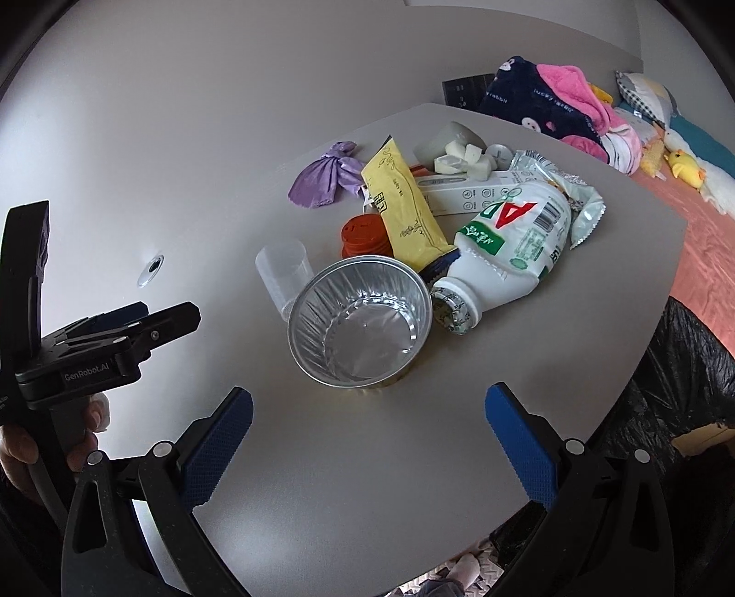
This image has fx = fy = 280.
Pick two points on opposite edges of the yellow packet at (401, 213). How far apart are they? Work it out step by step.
True size ≈ 3.3 cm
Endpoints: (384, 224), (425, 200)
Size in the image = √((425 − 384)² + (224 − 200)²) = 48 px
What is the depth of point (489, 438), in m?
0.131
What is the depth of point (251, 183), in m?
0.398
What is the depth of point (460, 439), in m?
0.136
